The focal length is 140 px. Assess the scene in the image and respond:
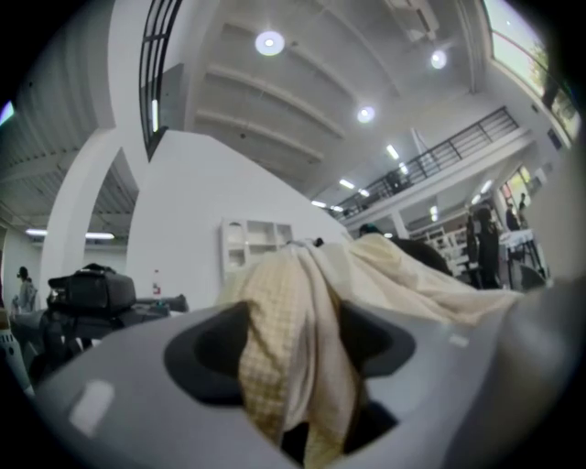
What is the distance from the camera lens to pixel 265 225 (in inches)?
75.09

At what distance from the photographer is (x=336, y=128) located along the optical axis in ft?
14.678

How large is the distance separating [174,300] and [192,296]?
1.512ft

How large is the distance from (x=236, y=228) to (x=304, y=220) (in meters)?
1.359

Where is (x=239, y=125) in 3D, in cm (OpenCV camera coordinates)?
(-183.1, -375.2, 375.8)

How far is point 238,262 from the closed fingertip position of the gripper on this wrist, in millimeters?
1583

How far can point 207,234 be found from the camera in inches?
60.36

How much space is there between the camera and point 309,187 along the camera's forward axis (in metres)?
7.217

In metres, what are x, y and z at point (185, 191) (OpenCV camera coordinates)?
(-1.431, -0.579, 1.508)

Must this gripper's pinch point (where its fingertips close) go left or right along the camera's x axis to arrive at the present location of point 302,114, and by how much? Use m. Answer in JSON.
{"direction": "right", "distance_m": 0.316}

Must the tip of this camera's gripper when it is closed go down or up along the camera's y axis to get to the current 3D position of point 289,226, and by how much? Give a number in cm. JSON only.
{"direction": "up", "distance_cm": 18.5}

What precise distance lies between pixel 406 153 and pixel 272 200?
23.341ft

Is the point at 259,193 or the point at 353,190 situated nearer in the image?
the point at 259,193

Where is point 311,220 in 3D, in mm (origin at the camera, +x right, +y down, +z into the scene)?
(367, -307, 2745)

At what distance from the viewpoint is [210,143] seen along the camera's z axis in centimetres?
192.3

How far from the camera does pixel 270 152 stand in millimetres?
5193

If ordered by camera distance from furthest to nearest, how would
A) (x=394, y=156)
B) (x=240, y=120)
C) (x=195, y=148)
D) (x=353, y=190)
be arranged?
(x=353, y=190) → (x=394, y=156) → (x=240, y=120) → (x=195, y=148)

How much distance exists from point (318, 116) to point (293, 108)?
915mm

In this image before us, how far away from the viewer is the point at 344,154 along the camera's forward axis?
5390 millimetres

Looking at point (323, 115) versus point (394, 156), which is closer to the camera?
point (323, 115)

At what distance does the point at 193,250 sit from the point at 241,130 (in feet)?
15.601

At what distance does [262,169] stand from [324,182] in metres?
4.881

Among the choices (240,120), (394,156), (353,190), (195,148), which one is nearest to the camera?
(195,148)

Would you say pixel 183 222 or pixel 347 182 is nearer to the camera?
pixel 183 222

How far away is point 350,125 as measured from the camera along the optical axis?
4389 millimetres

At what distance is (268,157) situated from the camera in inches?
211.85

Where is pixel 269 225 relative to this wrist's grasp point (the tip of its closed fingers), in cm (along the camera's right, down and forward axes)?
(-34.5, -19.1, 181.3)
